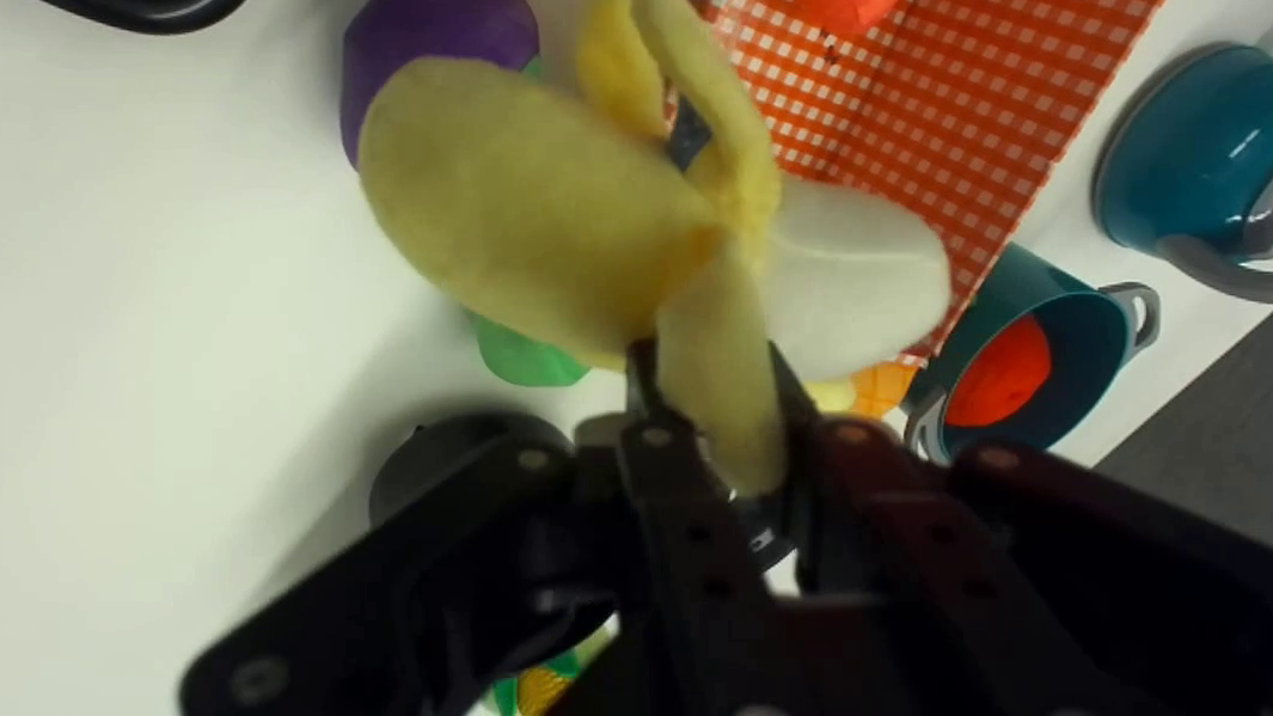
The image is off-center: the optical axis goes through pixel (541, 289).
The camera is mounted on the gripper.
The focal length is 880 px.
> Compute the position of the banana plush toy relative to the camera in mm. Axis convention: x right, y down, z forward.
[11, -6, 158]
